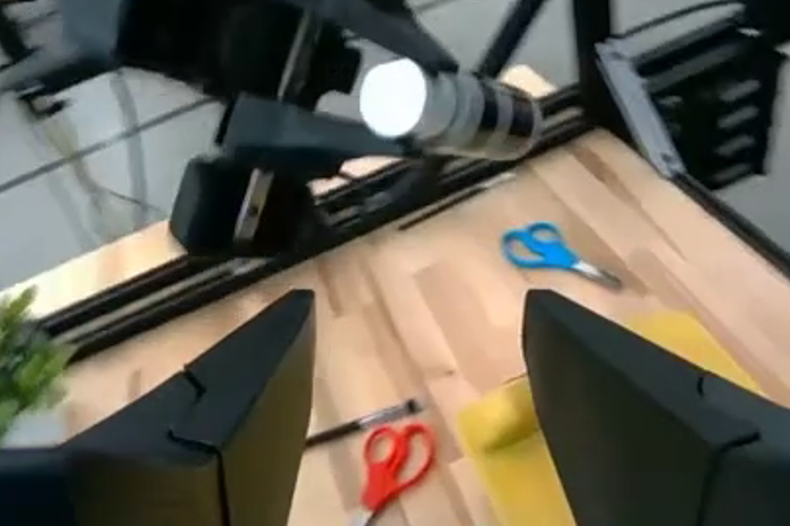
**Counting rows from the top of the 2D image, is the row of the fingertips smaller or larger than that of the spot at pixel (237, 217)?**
larger

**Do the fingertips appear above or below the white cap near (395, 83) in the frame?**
below

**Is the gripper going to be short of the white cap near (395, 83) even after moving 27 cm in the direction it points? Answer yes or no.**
no

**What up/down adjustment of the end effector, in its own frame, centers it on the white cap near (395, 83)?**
2.1 cm up

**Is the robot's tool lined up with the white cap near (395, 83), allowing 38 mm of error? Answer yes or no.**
yes

